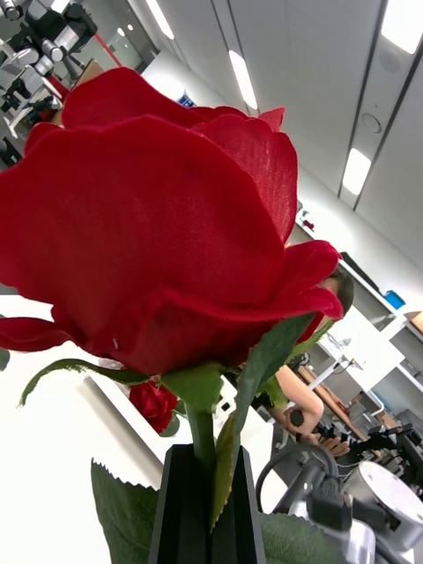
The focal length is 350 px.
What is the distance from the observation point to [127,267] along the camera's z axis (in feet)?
0.273

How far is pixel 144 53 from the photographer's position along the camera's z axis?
5400 millimetres

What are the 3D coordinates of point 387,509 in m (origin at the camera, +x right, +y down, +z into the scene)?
(0.141, 0.181, 0.271)

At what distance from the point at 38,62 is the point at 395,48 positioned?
99.17 inches

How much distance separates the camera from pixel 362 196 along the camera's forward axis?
183.27 inches

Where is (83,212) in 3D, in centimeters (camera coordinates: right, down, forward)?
(-2.9, -1.6, 8.0)

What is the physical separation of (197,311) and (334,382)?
3515mm

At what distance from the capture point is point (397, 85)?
2784 millimetres

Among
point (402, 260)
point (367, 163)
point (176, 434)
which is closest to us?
point (176, 434)

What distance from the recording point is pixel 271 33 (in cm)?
350.6

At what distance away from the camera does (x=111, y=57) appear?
5198mm

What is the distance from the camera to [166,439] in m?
0.637

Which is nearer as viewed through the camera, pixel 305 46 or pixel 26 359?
pixel 26 359

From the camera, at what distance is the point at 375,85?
2973mm

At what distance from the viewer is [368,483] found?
292 millimetres

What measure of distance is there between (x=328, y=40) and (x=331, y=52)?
0.106m

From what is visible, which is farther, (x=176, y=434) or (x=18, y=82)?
(x=18, y=82)

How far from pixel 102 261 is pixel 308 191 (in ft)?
18.229

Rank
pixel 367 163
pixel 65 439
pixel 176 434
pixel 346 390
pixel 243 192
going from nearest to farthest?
1. pixel 243 192
2. pixel 65 439
3. pixel 176 434
4. pixel 346 390
5. pixel 367 163

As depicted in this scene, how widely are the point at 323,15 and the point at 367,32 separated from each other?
43.7 cm

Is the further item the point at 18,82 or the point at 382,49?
the point at 382,49

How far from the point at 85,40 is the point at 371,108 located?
254.7cm

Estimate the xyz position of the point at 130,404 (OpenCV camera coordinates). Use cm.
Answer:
(-13.4, 20.8, 58.7)
